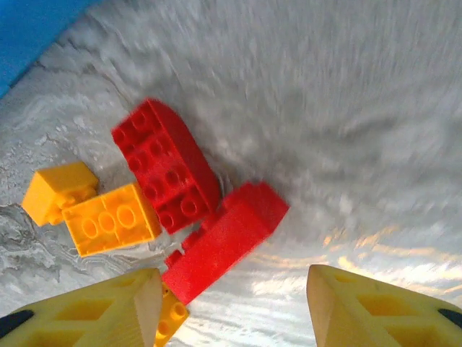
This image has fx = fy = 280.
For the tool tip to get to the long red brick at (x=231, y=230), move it zero centimetres left, zero centimetres up and three centimetres forward.
